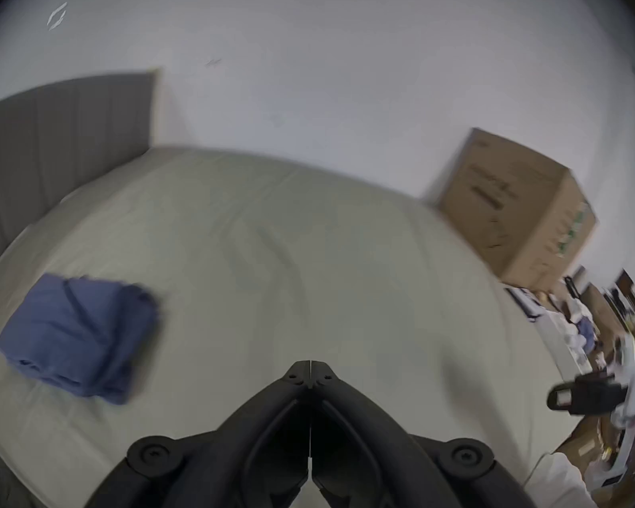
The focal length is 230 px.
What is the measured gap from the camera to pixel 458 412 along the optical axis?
0.24 m

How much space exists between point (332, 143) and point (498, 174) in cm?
74.3

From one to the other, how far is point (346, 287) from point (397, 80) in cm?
94.4

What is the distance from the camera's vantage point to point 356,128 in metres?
0.91

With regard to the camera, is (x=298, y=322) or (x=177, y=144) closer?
(x=298, y=322)

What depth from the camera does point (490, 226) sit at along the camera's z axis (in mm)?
745

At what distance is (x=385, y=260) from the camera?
511mm

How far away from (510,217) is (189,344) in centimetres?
100.5

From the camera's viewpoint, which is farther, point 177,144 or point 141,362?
point 177,144

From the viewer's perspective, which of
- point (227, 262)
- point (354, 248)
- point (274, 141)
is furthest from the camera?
point (274, 141)

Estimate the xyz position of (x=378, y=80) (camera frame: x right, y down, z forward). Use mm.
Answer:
(261, -742, 768)

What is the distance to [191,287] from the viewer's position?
0.953 ft

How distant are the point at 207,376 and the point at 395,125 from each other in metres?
1.11

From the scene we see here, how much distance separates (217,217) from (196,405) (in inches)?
14.34

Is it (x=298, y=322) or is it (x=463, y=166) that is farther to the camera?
(x=463, y=166)

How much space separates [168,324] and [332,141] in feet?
3.12

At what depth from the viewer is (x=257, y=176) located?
0.68 metres

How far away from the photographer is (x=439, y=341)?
0.35 m

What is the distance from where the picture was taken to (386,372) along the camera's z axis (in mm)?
280

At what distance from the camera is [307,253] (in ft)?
1.43

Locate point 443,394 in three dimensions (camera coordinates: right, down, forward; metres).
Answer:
(0.195, 0.212, 0.267)

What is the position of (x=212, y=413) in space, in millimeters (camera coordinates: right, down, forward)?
(-106, 161, 176)

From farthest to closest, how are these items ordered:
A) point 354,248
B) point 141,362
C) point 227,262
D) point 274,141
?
point 274,141 → point 354,248 → point 227,262 → point 141,362
